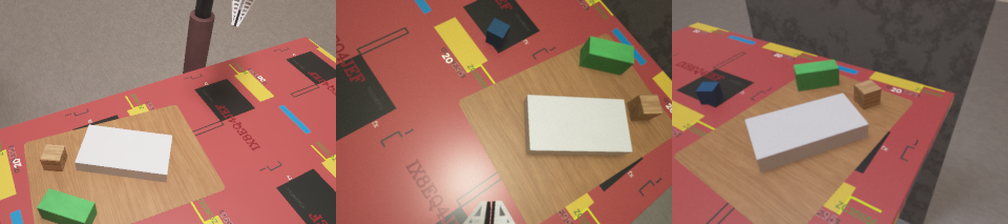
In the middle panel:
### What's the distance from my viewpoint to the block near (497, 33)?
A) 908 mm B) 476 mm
B

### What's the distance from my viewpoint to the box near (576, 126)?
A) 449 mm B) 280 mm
A

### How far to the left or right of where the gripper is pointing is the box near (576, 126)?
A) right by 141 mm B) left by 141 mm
A

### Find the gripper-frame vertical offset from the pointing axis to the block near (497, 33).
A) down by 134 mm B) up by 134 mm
B

